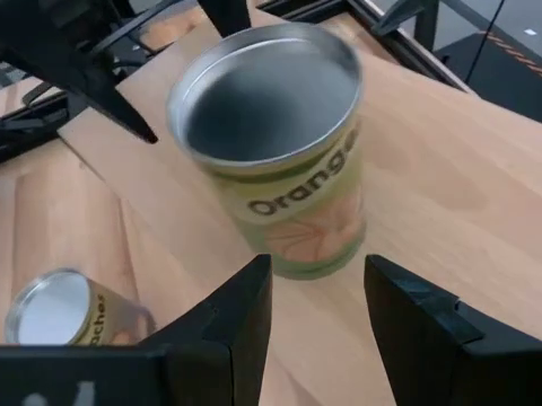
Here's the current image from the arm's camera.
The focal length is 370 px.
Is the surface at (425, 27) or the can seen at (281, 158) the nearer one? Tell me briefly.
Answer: Going with the can seen at (281, 158).
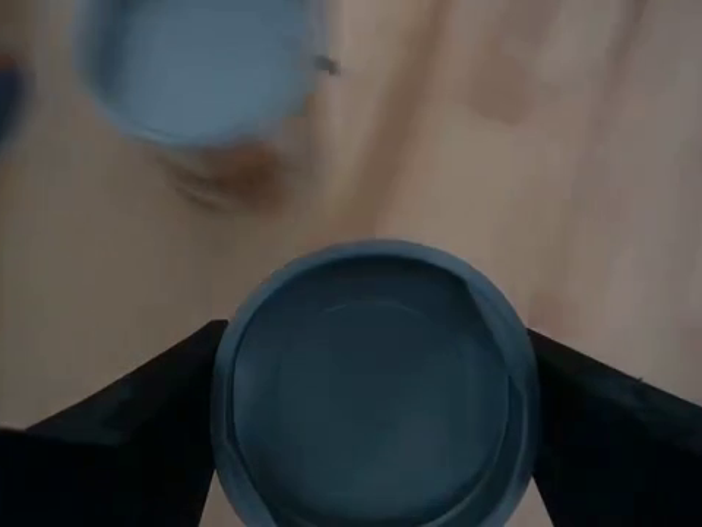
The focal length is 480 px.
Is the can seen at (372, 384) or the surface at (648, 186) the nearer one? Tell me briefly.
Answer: Going with the can seen at (372, 384).
